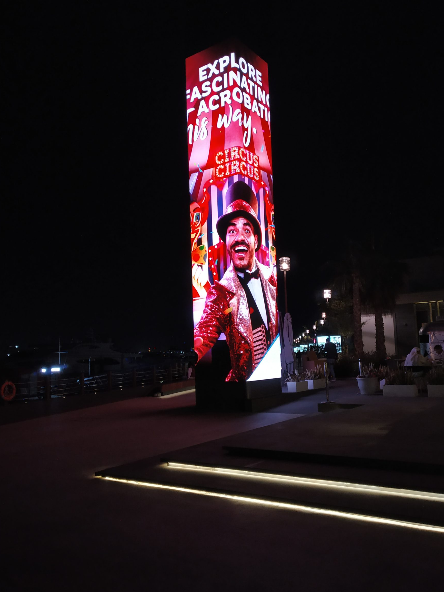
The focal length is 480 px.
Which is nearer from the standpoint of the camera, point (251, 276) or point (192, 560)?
point (192, 560)

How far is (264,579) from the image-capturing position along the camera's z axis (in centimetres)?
346

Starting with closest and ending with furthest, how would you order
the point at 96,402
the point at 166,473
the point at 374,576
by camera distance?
the point at 374,576 → the point at 166,473 → the point at 96,402

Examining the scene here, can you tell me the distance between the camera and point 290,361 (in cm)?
1562

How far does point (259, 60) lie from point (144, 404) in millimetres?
11136

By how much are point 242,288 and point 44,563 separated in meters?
9.39

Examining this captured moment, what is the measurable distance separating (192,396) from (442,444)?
37.6 feet

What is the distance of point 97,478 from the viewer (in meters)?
6.61

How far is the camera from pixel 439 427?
738cm

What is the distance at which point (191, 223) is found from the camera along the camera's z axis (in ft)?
45.3

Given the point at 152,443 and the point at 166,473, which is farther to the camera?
the point at 152,443

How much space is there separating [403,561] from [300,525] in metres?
1.09

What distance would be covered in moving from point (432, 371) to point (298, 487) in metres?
7.86

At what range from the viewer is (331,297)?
31.8 meters

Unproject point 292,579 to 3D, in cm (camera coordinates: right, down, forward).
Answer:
(51, 205, 343)

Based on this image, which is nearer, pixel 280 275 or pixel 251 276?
pixel 251 276

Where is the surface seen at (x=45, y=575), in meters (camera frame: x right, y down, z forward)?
(-1.37, 2.17, 3.73)

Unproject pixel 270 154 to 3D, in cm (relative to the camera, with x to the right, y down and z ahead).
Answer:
(143, -417, 1428)

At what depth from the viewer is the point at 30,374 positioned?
20.2 meters

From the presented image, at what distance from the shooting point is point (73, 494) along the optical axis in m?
5.92

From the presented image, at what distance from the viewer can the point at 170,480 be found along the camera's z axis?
609cm

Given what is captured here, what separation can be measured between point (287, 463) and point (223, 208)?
8.17 meters

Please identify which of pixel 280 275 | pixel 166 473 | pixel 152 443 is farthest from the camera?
pixel 280 275
